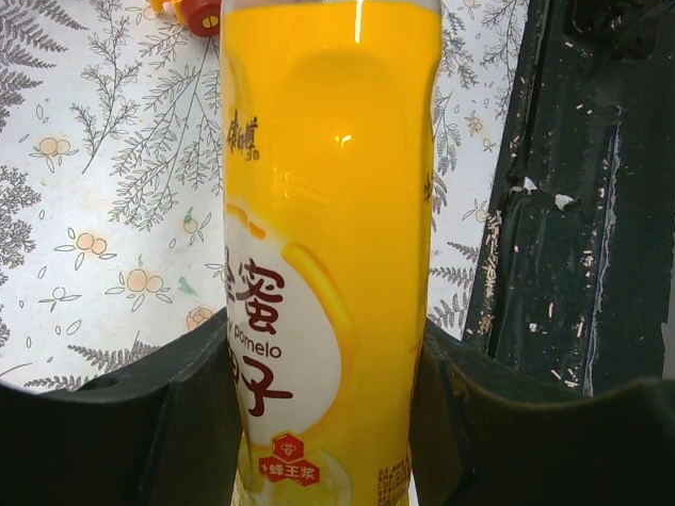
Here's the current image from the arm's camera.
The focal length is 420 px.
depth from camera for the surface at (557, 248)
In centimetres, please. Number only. 28.8
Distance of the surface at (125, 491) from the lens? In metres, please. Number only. 0.060
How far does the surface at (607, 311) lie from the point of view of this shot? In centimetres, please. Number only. 28.2
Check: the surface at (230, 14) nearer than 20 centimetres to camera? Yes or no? Yes
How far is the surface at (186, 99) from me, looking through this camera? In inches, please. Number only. 10.1
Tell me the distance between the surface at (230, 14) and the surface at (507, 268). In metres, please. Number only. 0.251
